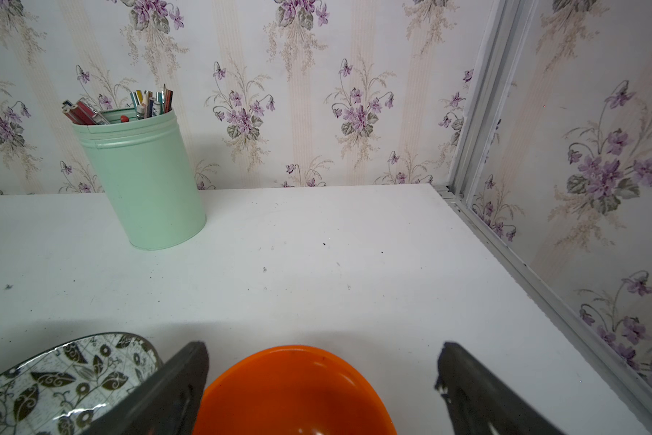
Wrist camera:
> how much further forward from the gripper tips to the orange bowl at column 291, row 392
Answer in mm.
31mm
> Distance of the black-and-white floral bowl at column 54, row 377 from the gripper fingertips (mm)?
184mm
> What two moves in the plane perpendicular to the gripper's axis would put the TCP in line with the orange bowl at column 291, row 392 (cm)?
Left 1.7cm / down 7.6cm
